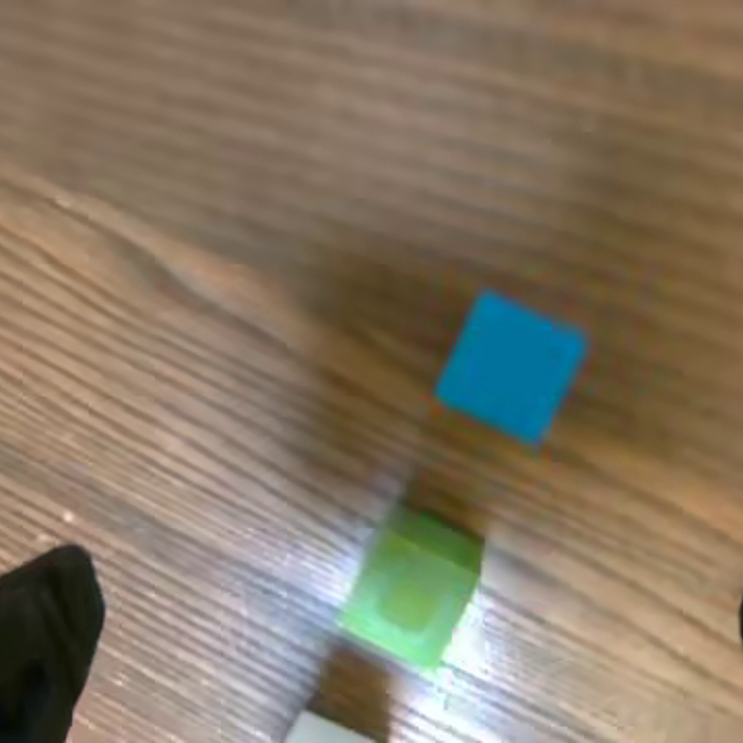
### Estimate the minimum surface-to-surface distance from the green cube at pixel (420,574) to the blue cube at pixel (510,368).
3.0 cm.

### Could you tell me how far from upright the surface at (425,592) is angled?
87 degrees.

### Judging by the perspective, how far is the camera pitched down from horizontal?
80 degrees.

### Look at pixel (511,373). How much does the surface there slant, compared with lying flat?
4 degrees.

